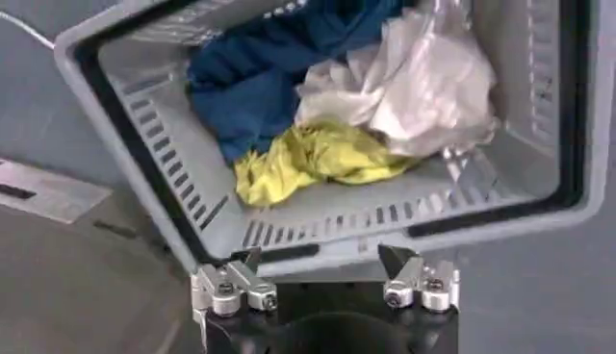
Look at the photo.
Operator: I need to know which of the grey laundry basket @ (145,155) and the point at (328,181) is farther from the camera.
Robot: the point at (328,181)
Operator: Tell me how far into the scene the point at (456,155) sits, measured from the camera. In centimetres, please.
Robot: 51.5 centimetres
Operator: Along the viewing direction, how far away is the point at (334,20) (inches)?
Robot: 17.8 inches
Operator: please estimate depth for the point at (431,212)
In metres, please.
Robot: 0.435 metres
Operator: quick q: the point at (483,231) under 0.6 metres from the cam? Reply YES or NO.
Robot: YES
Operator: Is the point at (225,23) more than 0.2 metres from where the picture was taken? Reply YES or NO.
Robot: YES
